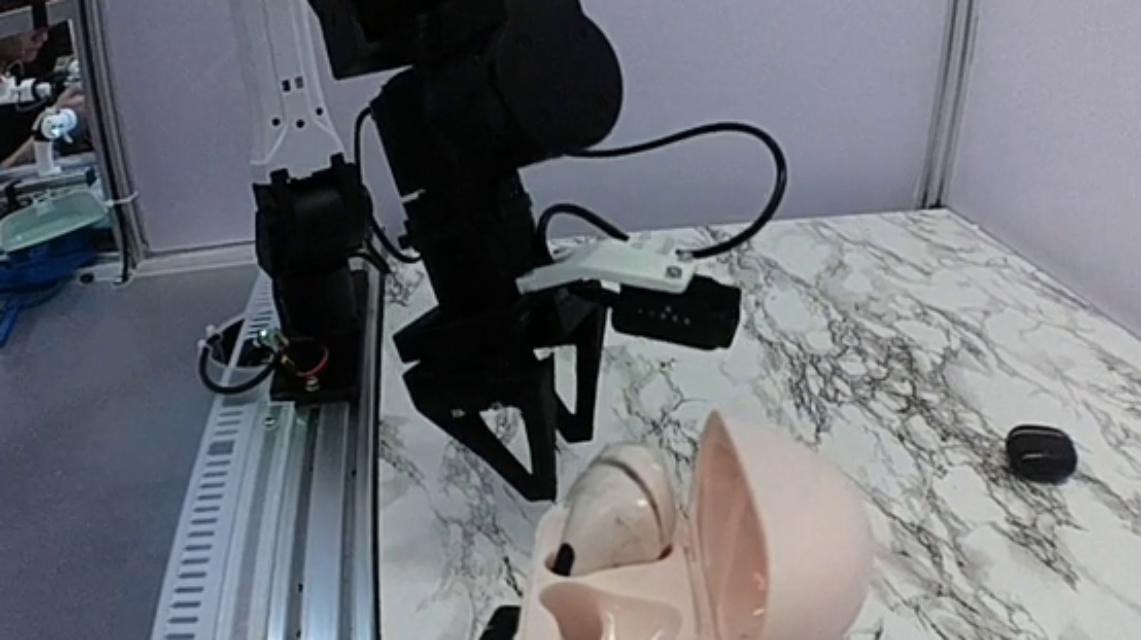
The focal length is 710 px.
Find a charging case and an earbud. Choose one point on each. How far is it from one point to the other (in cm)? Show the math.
Charging case: pixel (697, 603), depth: about 7.5 cm
Earbud: pixel (620, 521), depth: about 8.5 cm
Gap across the image: about 1.1 cm
Depth gap = 8.5 - 7.5 = 1.0 cm
Distance = sqrt(gap across the image^2 + depth gap^2) = sqrt(1.1^2 + 1.0^2) = 1.5 cm
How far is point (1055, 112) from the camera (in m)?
0.694
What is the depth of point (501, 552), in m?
0.372
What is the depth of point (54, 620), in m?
0.286
